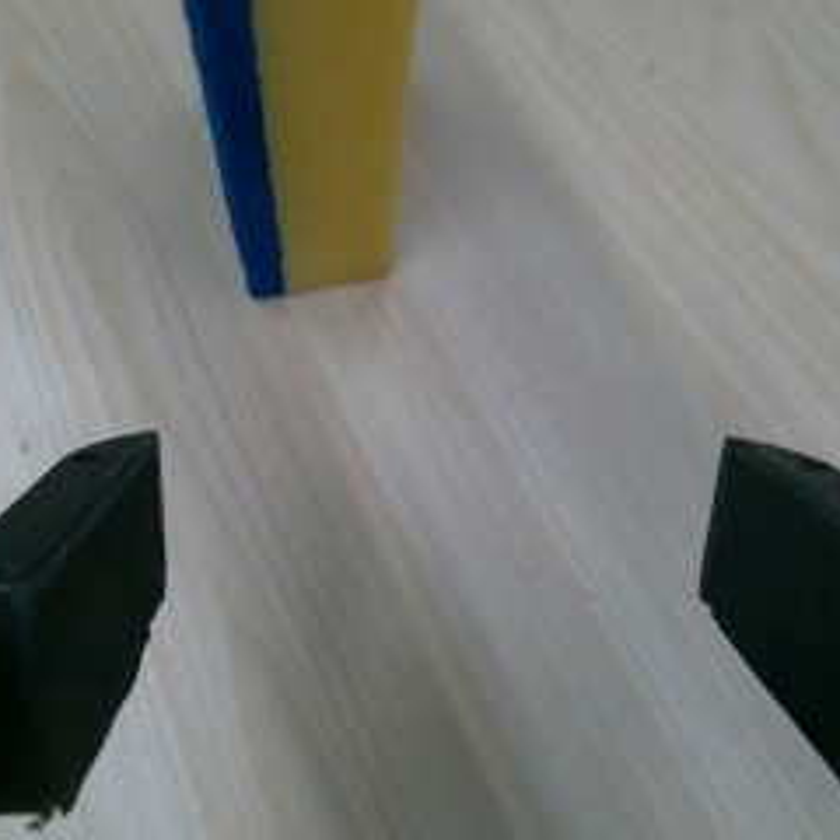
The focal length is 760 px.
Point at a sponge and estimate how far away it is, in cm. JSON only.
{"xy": [302, 61], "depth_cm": 12.4}
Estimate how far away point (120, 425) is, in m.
0.169
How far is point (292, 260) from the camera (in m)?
0.169
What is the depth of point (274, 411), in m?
0.171
